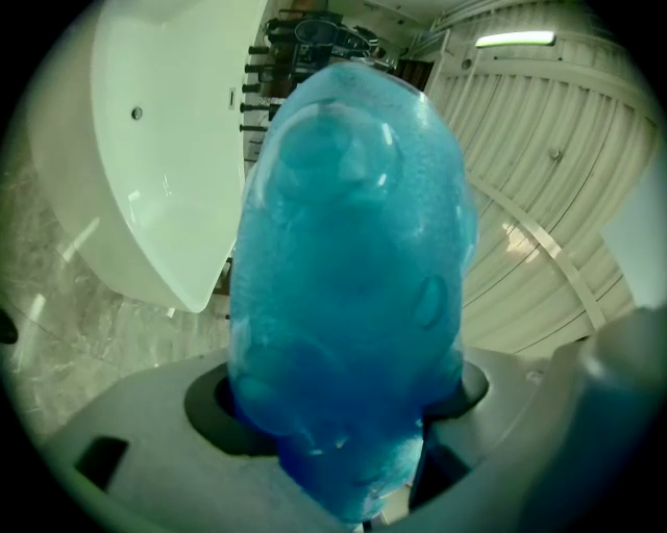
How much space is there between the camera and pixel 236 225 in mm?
966

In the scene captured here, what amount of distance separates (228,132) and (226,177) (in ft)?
0.887

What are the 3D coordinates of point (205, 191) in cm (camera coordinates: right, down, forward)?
(-67.0, -37.4, 62.2)

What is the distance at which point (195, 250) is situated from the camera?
62.3cm

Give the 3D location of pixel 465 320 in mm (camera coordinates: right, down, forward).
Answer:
(2012, 882, 2028)

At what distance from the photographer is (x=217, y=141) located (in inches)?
23.06

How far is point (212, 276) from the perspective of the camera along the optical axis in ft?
2.522

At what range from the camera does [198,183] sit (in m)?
0.561

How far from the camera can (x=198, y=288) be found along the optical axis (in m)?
0.659

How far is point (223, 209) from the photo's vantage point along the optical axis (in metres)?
0.802

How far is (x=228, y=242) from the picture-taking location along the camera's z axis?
0.908m
